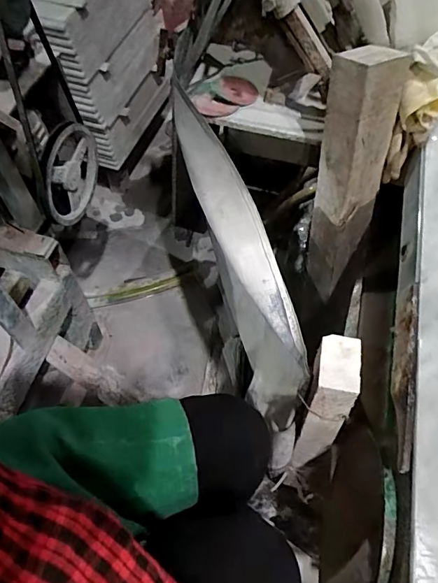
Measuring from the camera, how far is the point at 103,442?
45.1 cm

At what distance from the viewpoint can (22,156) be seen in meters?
0.768

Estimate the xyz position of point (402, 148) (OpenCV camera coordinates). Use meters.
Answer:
(0.304, -0.237, 0.713)

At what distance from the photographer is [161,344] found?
1288 mm

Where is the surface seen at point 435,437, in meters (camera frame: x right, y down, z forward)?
(0.228, 0.154, 0.453)

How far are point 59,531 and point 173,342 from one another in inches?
41.22

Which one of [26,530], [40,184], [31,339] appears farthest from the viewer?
[31,339]

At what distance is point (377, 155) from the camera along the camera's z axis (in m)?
0.711

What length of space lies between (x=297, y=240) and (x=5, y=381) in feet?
2.840

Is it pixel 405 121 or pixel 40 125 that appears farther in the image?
pixel 40 125

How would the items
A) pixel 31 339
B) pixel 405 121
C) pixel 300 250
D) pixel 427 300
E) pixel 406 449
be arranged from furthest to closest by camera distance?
1. pixel 300 250
2. pixel 31 339
3. pixel 405 121
4. pixel 427 300
5. pixel 406 449

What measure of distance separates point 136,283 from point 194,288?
7.12 inches

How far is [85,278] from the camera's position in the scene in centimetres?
131.5

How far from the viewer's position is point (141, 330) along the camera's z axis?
1.291 metres

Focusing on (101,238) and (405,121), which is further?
(101,238)

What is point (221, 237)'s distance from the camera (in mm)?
752

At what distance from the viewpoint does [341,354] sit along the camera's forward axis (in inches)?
20.95

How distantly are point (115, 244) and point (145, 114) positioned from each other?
413 mm

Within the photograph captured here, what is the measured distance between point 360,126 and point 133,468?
569 millimetres

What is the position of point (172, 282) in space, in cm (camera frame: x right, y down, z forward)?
(-14.5, -2.7, 133.8)

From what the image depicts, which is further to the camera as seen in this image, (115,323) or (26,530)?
(115,323)

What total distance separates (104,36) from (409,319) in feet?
3.276

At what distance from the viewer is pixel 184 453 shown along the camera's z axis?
18.01 inches
